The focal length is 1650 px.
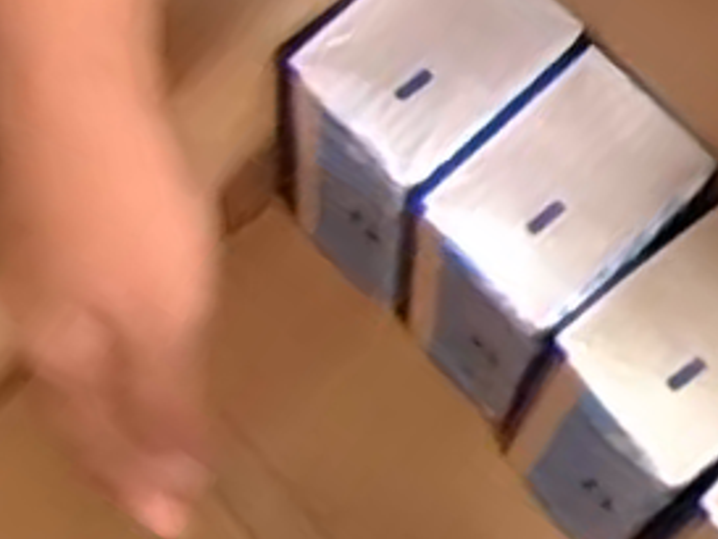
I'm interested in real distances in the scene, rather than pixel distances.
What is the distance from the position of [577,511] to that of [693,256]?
128 mm

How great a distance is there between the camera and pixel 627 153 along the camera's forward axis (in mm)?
556

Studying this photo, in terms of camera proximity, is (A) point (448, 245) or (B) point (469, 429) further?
(B) point (469, 429)

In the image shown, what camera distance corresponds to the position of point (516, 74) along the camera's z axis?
22.23 inches

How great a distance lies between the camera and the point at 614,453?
1.767 feet

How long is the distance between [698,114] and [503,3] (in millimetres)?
79

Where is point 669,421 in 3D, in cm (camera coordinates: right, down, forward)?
(10.0, 4.9, 52.9)

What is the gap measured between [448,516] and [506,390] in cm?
6.7

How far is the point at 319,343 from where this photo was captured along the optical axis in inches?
26.38

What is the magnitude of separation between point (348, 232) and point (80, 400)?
242 millimetres

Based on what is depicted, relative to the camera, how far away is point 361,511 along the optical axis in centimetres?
65.6

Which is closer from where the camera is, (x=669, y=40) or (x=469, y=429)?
(x=669, y=40)

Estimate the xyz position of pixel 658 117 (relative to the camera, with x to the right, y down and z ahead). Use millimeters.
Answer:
(103, -52, 560)

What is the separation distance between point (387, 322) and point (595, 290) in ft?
0.483

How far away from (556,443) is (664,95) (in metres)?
0.130

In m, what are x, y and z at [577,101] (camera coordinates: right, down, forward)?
(0.075, -0.058, 0.562)

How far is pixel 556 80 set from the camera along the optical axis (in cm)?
56.4

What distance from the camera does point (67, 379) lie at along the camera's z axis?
40.2 centimetres

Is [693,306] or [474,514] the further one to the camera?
[474,514]

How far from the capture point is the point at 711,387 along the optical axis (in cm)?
53.2

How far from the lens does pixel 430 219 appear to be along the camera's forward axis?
0.545 m
